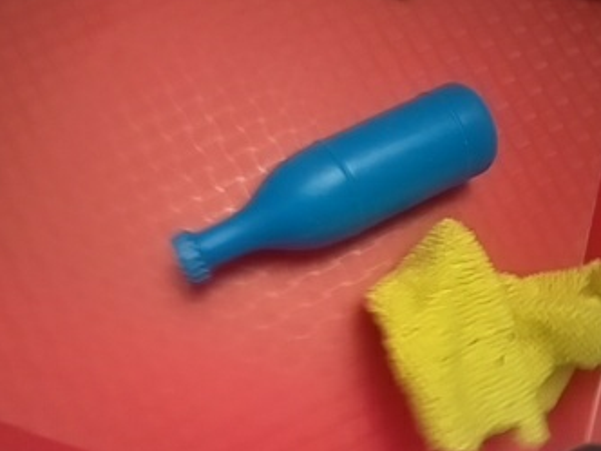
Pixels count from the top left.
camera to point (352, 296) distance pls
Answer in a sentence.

From the lens, point (352, 296) is about 0.213 m away.

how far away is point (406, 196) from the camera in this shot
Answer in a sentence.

In camera coordinates, point (406, 196) has a depth of 0.198 m.

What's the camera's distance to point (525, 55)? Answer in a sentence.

The estimated depth of point (525, 55) from the camera is 0.249 m.

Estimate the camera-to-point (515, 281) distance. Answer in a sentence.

Looking through the camera, point (515, 281) is about 0.188 m away.

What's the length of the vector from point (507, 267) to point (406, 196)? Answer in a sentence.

The direct distance between point (507, 267) and point (406, 196) works out to 0.054 m.

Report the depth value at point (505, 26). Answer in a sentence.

From the viewpoint of this photo, point (505, 26) is 0.251 m away.

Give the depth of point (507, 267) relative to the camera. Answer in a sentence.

Measured from the camera, point (507, 267) is 0.221 m away.

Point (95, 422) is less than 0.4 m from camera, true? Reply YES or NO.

YES

